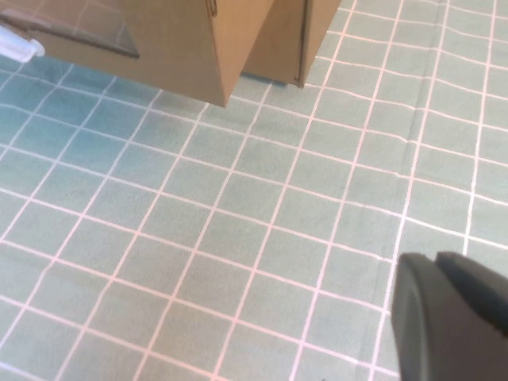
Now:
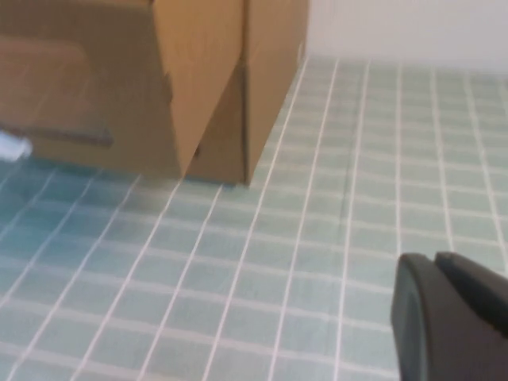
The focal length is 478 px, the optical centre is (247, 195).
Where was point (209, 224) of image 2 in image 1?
[254, 131]
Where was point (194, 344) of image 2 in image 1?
[230, 273]
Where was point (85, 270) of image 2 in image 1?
[115, 174]
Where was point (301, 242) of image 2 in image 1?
[358, 164]
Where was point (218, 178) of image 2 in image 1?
[269, 73]
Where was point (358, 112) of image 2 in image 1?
out of view
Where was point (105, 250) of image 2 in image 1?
[138, 152]
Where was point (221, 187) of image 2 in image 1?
[270, 84]
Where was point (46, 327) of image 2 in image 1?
[74, 236]
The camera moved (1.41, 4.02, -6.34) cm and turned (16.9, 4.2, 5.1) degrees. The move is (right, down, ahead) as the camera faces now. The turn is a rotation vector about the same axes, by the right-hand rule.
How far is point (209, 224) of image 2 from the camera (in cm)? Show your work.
Same point in image 1: (254, 131)
Lens distortion: small
Corrected for the turn = (254, 131) rotated by (-16.9, -4.2, -5.1) degrees = (219, 274)
Disparity in y = 274 − 224 = 50 px
Pixels from centre = 274 − 195 = 79 px
Depth = (focal length × move down − pixels from centre × move ahead) / disparity = (478 × 4.02 − 79 × (-6.34)) / 50 = (1921.56 − (-500.86)) / 50 = 2422.42 / 50 = 48.4 cm
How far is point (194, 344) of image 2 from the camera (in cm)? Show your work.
Same point in image 1: (230, 273)
Lens distortion: small
Corrected for the turn = (230, 273) rotated by (-16.9, -4.2, -5.1) degrees = (206, 434)
Disparity in y = 434 − 344 = 90 px
Pixels from centre = 434 − 195 = 239 px
Depth = (focal length × move down − pixels from centre × move ahead) / disparity = (478 × 4.02 − 239 × (-6.34)) / 90 = (1921.56 − (-1515.26)) / 90 = 3436.82 / 90 = 38.2 cm
